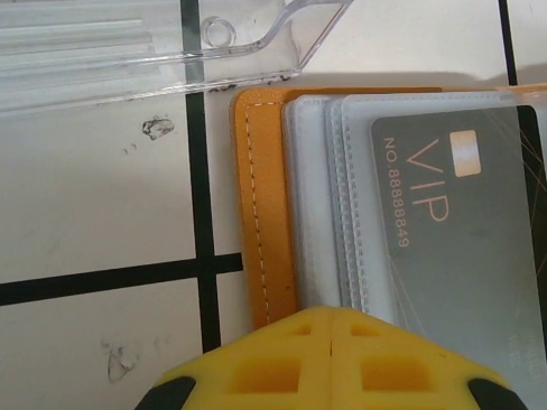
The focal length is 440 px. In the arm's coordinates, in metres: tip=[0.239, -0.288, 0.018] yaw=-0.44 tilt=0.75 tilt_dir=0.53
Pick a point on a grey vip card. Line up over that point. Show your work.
Grey vip card: at (473, 233)
Spot straight below the gripper: (309, 319)
Gap right in the picture ~ 0.036 m
Gap up in the picture ~ 0.020 m
Picture right, in the arm's axes = (cos(yaw), sin(yaw)) = (cos(-0.44), sin(-0.44)) = (0.905, -0.426)
Picture up, in the arm's axes = (-sin(yaw), cos(yaw)) = (0.426, 0.905)
Move = gap right * picture right + gap up * picture up = 0.036 * (0.905, -0.426) + 0.020 * (0.426, 0.905) = (0.041, 0.003) m
New position = tip + move = (0.239, -0.288) + (0.041, 0.003) = (0.280, -0.285) m
Distance to move = sqrt(0.041**2 + 0.003**2) = 0.041 m
Lined up before the move (within 0.02 m)? 0.041 >= 0.02, so no
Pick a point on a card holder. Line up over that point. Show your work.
Card holder: at (266, 267)
Spot straight below the gripper: (309, 319)
Gap right in the picture ~ -0.013 m
Gap up in the picture ~ 0.014 m
Picture right, in the arm's axes = (cos(yaw), sin(yaw)) = (cos(-0.44), sin(-0.44)) = (0.905, -0.426)
Picture up, in the arm's axes = (-sin(yaw), cos(yaw)) = (0.426, 0.905)
Move = gap right * picture right + gap up * picture up = -0.013 * (0.905, -0.426) + 0.014 * (0.426, 0.905) = (-0.006, 0.018) m
New position = tip + move = (0.239, -0.288) + (-0.006, 0.018) = (0.233, -0.270) m
Distance to move = sqrt((-0.006)**2 + 0.018**2) = 0.019 m
Lined up before the move (within 0.02 m)? 0.019 < 0.02, so yes
